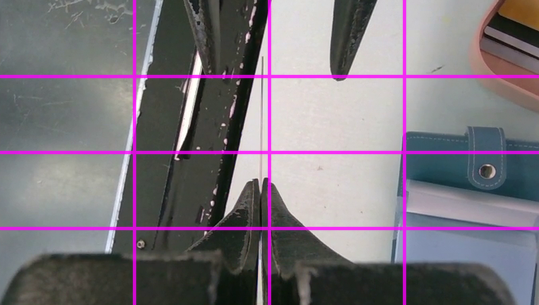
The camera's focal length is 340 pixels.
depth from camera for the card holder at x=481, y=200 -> Approximately 23.5 cm.
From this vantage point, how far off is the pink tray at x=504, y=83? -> Approximately 24.1 cm.
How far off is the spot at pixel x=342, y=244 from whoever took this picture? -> Approximately 31.7 cm.
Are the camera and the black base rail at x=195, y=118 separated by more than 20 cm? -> Yes.
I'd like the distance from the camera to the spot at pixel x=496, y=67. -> Approximately 27.6 cm.
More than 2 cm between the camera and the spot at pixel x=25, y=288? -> Yes.
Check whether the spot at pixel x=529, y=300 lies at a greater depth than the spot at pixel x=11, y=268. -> No.
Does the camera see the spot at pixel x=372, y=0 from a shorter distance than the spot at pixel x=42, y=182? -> Yes.
